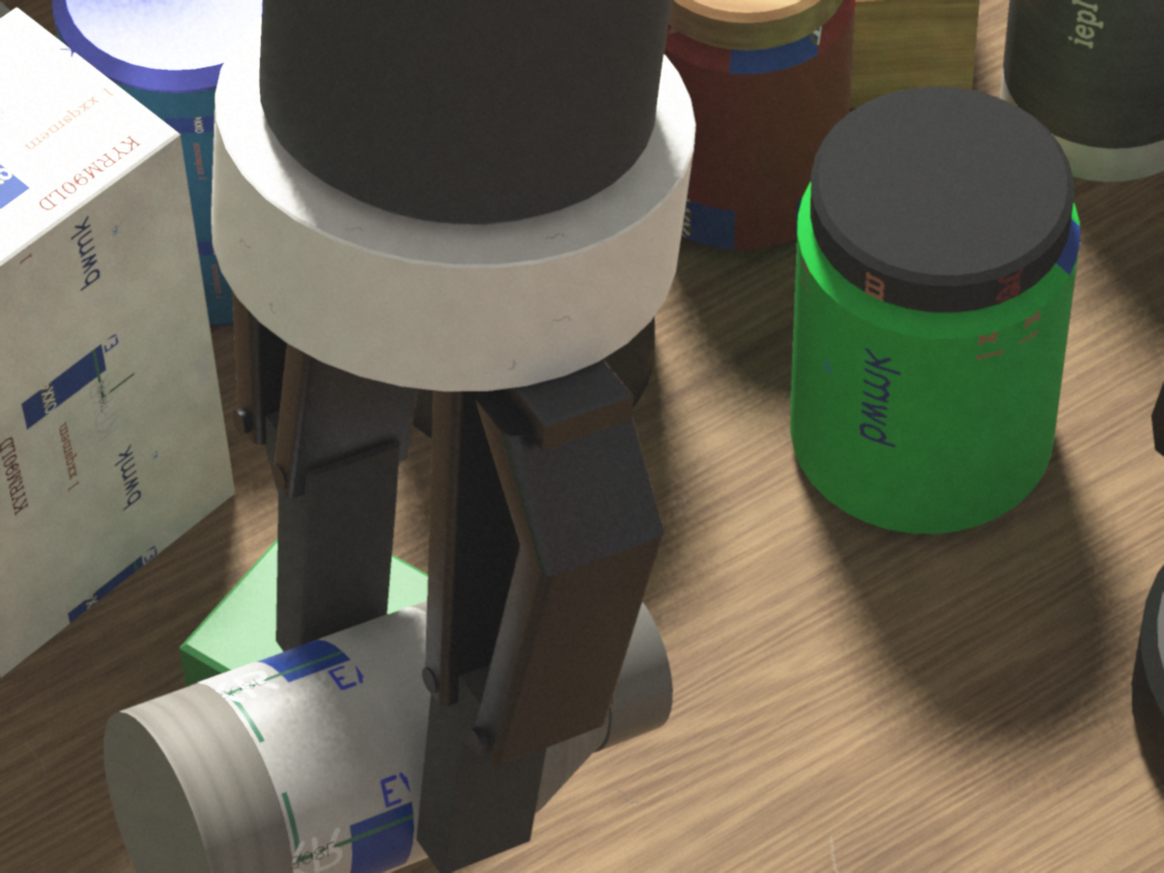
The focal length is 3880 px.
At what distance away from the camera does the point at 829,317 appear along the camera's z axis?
1023 millimetres

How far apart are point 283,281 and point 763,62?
51.6cm

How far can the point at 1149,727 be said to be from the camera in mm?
1024

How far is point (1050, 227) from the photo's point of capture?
3.290ft

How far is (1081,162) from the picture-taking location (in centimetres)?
115.6

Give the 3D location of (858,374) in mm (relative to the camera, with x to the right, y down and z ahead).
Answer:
(74, -16, 1030)

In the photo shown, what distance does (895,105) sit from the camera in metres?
1.029

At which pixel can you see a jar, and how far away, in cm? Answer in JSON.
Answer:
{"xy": [932, 308], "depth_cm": 100.2}

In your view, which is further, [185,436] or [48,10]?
[48,10]

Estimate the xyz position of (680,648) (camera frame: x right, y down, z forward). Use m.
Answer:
(0.027, 0.058, 1.062)

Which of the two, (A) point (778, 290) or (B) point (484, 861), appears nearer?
(B) point (484, 861)

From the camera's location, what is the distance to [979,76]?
1.187 meters

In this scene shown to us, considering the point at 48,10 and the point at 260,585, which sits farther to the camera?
the point at 48,10

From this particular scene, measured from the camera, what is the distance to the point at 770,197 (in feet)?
3.680

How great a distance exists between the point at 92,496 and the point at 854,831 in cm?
22.2

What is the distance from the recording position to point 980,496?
1.066 metres

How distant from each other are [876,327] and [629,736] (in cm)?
32.9

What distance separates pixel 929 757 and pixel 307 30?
523 millimetres
